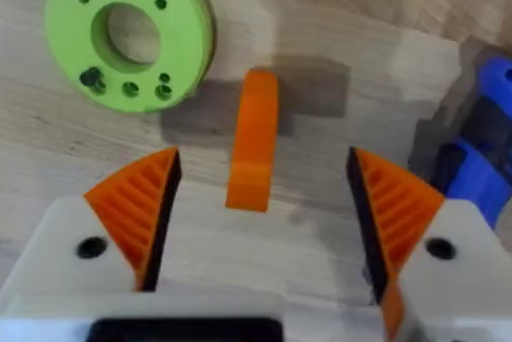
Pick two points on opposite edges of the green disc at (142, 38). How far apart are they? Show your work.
Actual span ≈ 8.9 cm
Endpoints: (48, 38), (212, 38)
Span in the image = 212 − 48 = 164 px
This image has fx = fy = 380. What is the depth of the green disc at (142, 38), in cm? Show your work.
Distance from the camera = focal length × actual span ÷ span in the image = 380 × 8.9 ÷ 164 = 20.6 cm
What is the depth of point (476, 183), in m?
0.23
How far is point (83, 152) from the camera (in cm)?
26.5
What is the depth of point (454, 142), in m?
0.23
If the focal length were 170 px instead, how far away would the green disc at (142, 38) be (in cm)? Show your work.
Distance from the camera = focal length × actual span ÷ span in the image = 170 × 8.9 ÷ 164 = 9.2 cm
